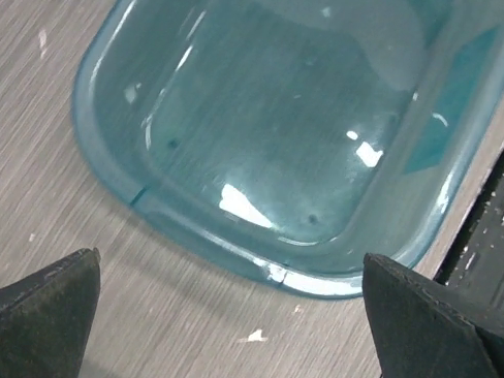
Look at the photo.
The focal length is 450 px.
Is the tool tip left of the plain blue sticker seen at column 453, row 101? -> yes
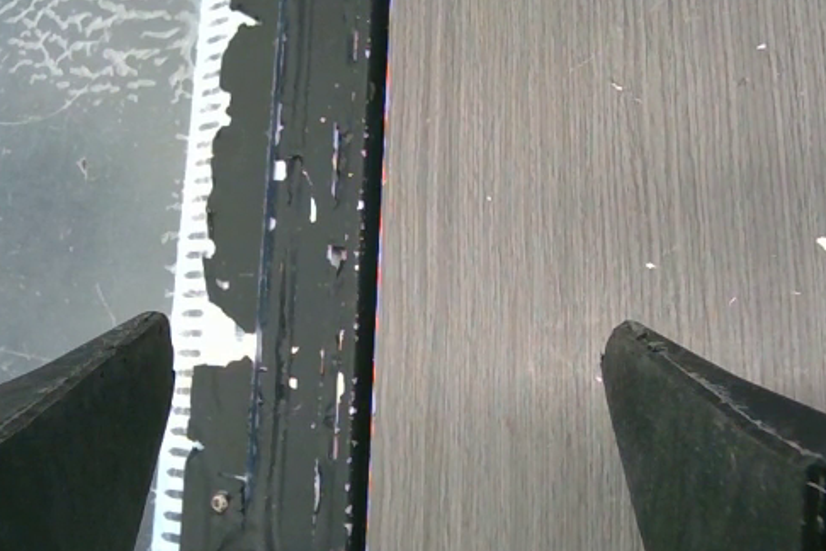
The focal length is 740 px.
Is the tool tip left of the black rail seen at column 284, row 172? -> no
